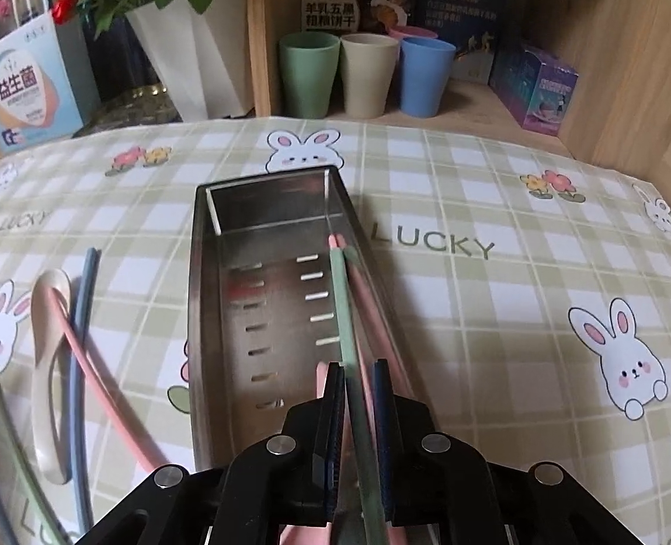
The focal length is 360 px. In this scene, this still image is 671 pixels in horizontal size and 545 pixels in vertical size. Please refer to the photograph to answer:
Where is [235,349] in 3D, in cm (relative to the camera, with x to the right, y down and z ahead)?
(-5.6, 4.2, 19.2)

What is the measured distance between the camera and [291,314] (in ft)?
0.68

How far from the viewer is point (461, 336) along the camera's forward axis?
0.20m

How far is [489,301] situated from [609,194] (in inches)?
10.23

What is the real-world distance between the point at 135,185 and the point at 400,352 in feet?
0.96

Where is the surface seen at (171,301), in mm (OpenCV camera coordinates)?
(-105, 18, 214)

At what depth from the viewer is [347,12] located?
441 mm

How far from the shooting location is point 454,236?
0.843 ft

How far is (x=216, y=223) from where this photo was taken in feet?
0.80

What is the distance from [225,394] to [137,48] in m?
0.67

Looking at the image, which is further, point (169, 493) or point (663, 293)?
point (663, 293)

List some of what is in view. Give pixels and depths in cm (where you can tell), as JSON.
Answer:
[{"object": "green chopstick", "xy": [347, 322]}, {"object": "steel tray", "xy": [203, 310], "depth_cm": 17.0}]

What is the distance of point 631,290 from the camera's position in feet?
0.74

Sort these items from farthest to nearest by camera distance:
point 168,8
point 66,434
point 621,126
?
1. point 621,126
2. point 168,8
3. point 66,434

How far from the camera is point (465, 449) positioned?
0.07 metres

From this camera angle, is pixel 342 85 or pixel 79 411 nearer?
pixel 79 411

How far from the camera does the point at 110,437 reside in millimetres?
153

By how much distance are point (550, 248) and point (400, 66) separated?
11.69 inches
